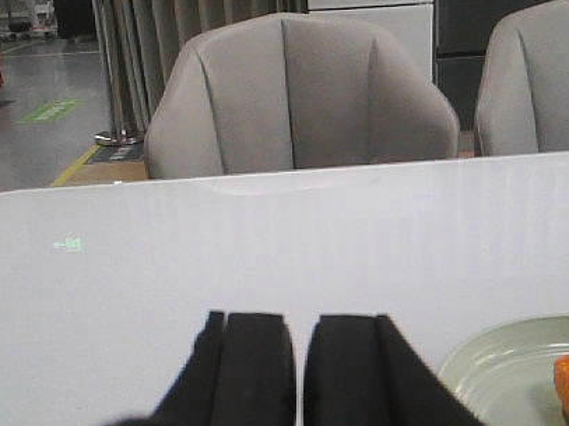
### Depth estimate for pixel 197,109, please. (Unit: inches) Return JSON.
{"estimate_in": 42.8}

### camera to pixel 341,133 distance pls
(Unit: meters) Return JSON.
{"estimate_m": 1.142}

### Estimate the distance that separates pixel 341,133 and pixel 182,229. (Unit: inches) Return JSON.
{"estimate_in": 19.3}

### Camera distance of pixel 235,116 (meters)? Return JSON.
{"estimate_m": 1.128}

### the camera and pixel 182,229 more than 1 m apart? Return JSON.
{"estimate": false}

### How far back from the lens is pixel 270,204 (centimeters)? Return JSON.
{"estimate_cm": 77.4}

